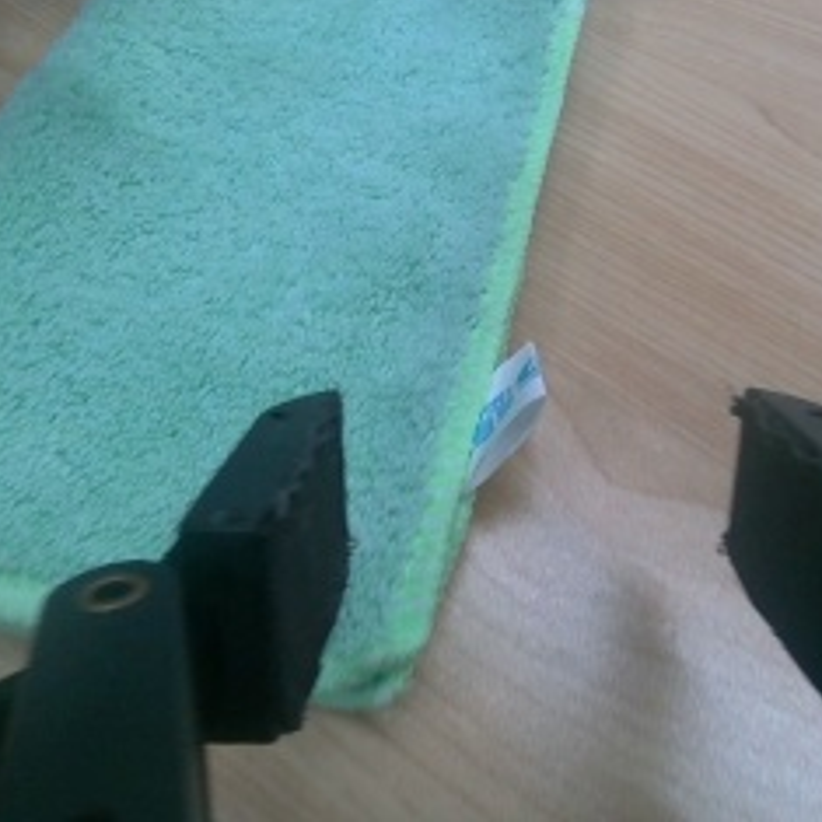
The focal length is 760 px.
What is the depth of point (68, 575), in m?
0.121
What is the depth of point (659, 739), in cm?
12.3
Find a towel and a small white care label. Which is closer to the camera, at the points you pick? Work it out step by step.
Towel: at (215, 239), depth ~ 16.4 cm
Small white care label: at (519, 393), depth ~ 13.6 cm
Compare the depths: 13.6 < 16.4
Closer to the camera: small white care label
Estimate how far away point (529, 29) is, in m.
0.196
